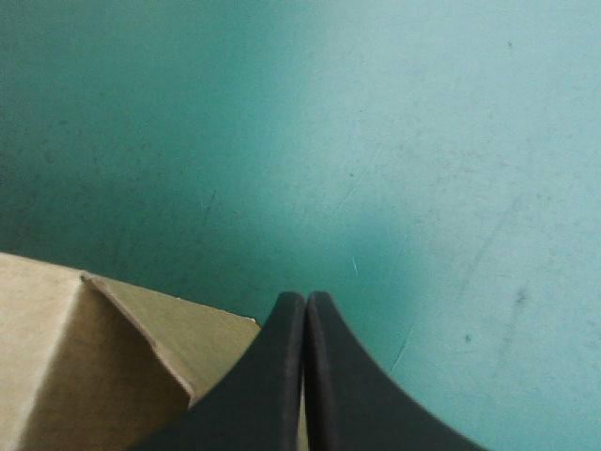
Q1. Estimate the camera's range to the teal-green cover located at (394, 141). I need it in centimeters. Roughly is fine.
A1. 28 centimeters.

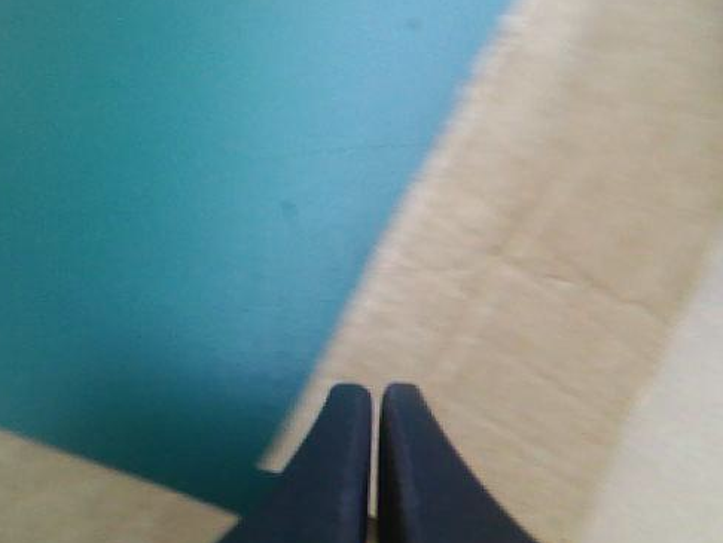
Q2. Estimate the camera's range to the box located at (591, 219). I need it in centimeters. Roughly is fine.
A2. 26 centimeters.

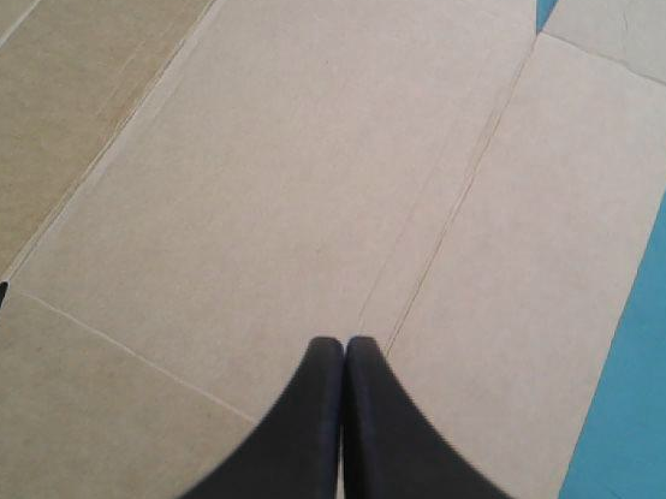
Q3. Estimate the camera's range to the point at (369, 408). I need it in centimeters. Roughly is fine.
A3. 9 centimeters.

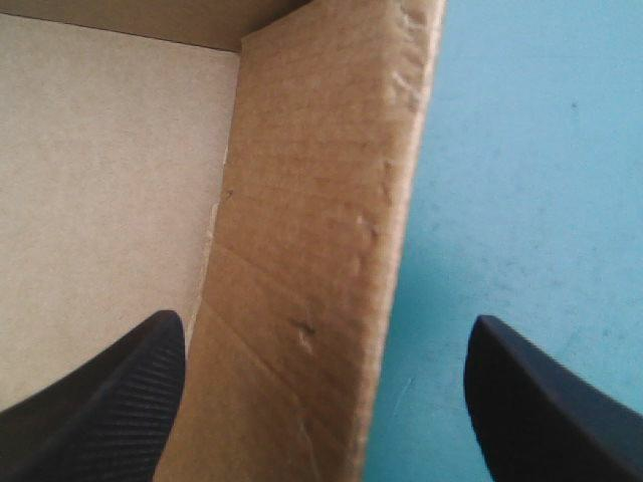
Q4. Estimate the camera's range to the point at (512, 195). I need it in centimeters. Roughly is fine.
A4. 19 centimeters.

